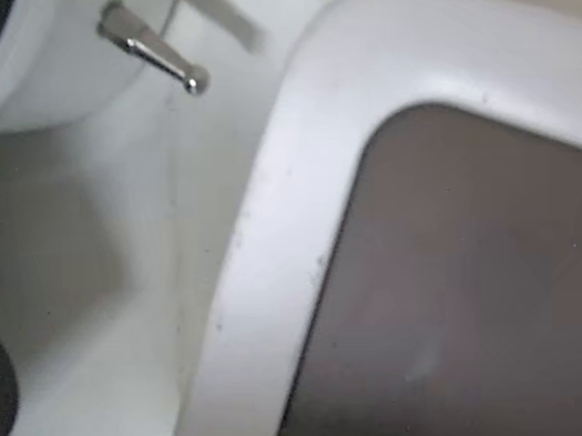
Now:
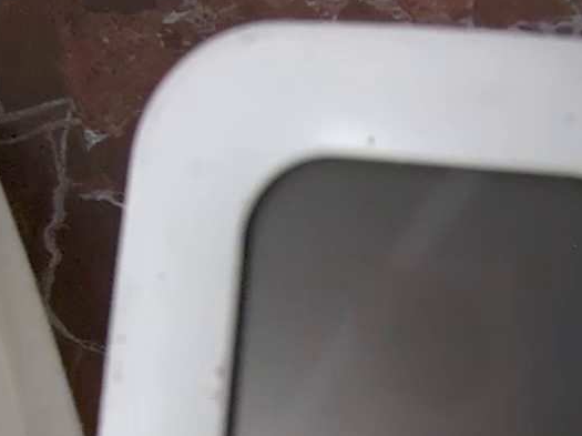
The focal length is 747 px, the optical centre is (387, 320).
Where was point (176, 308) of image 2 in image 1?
moved
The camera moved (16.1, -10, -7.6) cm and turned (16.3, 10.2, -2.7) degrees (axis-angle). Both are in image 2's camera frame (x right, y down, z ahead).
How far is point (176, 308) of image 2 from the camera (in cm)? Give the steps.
Same point in image 1: it moved, so can't triangulate
Depth by eye ≈ 7.4 cm
